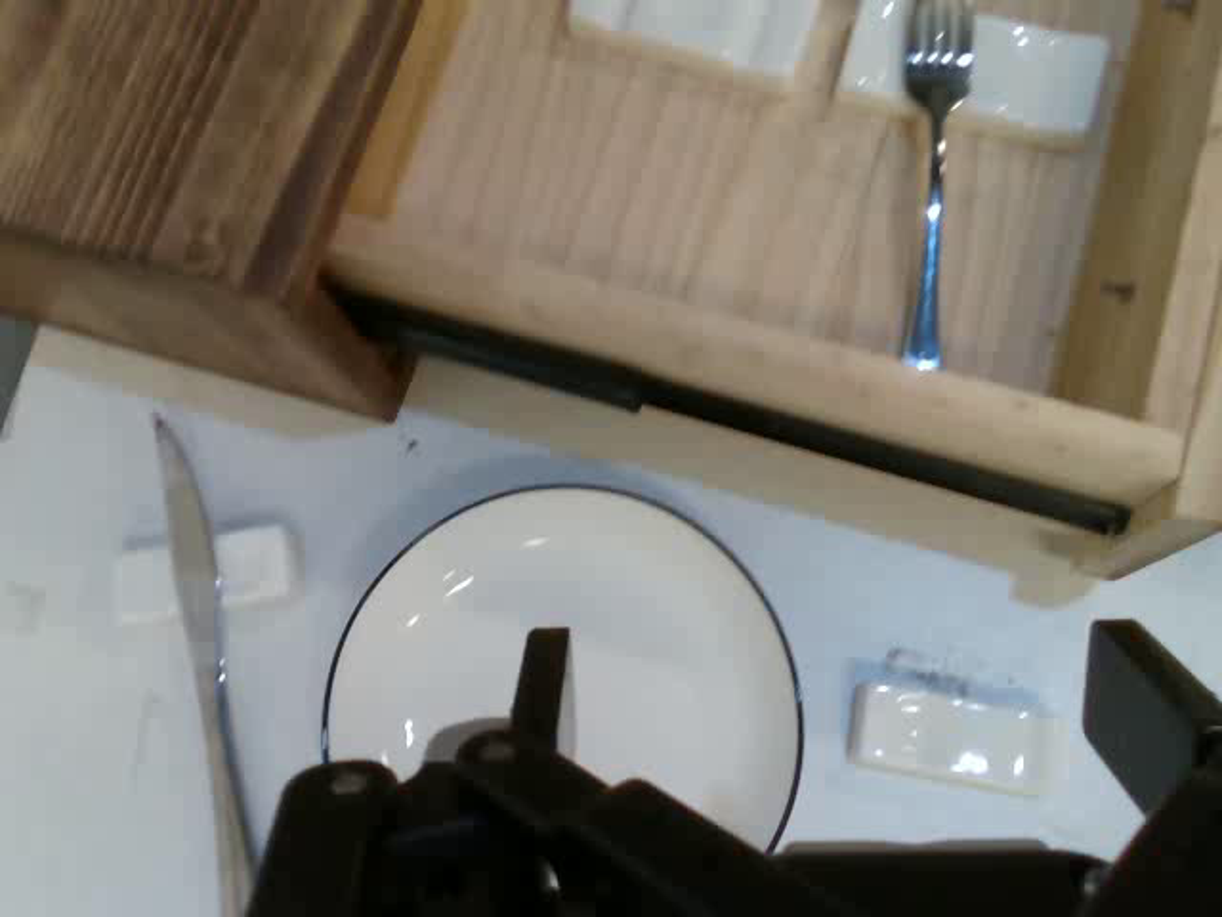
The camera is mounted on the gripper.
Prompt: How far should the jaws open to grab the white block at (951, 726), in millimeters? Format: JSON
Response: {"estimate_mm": 31}

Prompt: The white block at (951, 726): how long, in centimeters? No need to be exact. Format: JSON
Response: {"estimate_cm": 7}

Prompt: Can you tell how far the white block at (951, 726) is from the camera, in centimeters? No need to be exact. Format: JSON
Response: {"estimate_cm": 44}

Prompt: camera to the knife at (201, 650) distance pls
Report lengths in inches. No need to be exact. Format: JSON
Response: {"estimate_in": 19}

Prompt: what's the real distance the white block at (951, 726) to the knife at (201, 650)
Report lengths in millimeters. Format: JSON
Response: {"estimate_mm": 304}

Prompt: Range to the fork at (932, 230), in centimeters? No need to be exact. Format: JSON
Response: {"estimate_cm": 47}

